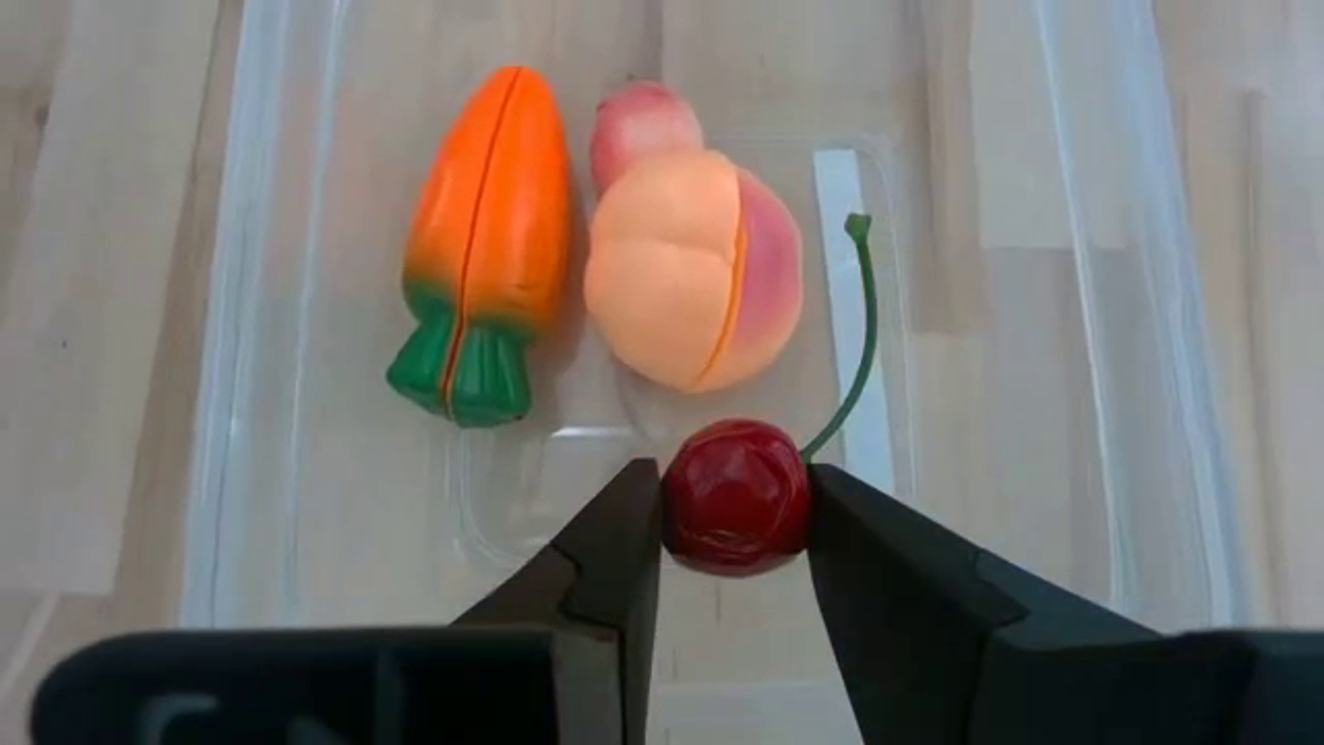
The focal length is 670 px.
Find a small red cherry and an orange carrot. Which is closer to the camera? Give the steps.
Small red cherry: pixel (737, 499), depth ≈ 9.9 cm
Orange carrot: pixel (487, 228), depth ≈ 15.2 cm
Comparison: 9.9 < 15.2
Closer: small red cherry
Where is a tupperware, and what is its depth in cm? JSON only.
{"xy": [1159, 373], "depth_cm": 17.9}
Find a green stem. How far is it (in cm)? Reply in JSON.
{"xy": [871, 332], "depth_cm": 18.2}
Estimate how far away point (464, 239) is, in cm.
15.1
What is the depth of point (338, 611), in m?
0.171
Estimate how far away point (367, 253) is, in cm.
18.9
